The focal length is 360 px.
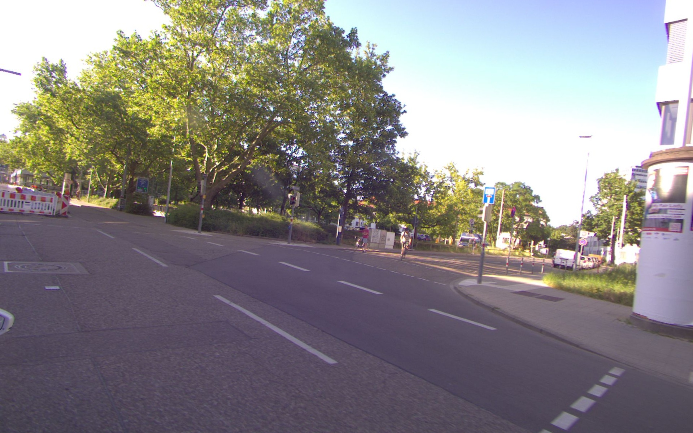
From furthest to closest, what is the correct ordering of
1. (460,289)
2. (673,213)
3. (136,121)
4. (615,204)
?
(615,204) > (136,121) > (460,289) > (673,213)

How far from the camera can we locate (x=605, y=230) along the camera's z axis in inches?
2884

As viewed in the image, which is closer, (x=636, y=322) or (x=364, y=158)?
(x=636, y=322)

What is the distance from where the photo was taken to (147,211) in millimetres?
35469

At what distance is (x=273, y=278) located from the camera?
8.84 meters

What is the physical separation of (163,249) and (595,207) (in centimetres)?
8850

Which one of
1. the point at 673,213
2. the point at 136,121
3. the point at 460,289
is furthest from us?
the point at 136,121

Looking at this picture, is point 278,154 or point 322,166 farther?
point 278,154

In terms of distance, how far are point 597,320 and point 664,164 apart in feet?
12.7

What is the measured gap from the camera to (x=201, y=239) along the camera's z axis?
18.1 meters

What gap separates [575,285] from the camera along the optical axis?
537 inches

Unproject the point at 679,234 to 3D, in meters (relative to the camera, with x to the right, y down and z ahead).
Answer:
(7.45, 0.18, 8.01)

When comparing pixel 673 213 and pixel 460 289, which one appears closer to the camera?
pixel 673 213

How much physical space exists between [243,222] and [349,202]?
11955mm

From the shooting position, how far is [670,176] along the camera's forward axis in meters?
8.24

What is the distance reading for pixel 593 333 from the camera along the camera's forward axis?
7.41 metres

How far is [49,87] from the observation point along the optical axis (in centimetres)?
3270

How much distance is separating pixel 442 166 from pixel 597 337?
133 feet

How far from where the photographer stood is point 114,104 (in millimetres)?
31098

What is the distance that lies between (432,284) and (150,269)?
855 cm

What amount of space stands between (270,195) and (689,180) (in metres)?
31.5

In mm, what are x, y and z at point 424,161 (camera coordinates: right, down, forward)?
(7887, -6455, 36931)

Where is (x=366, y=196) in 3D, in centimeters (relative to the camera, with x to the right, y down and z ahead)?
(168, -261, 3301)
